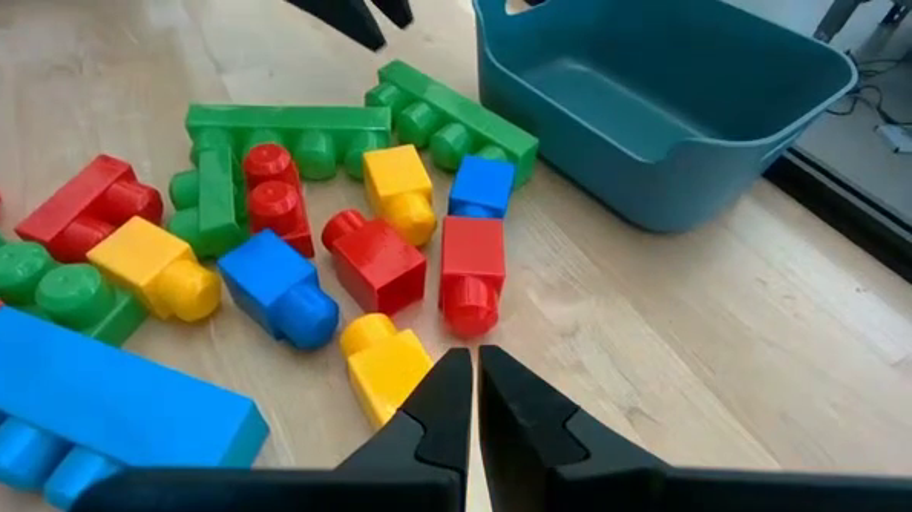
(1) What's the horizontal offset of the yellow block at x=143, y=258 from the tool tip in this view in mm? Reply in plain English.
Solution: 146 mm to the left to line up with the yellow block at x=143, y=258.
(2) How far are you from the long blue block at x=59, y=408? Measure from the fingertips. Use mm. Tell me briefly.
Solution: approx 174 mm
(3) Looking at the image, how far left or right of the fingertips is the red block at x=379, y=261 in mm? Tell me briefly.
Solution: That's 33 mm to the left.
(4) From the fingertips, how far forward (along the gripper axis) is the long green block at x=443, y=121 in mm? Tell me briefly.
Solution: Close to 241 mm.
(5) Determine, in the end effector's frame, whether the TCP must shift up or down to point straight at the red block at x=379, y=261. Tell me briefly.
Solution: It's down in the gripper's frame.
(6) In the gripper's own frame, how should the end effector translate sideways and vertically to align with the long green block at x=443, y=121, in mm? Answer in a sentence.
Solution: Move the gripper 1 mm to the right and 38 mm up.
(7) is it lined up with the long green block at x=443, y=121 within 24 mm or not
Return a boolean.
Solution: false
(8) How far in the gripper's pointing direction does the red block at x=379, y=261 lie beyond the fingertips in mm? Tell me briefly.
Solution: 132 mm.
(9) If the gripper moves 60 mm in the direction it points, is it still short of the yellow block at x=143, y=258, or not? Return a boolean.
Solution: true
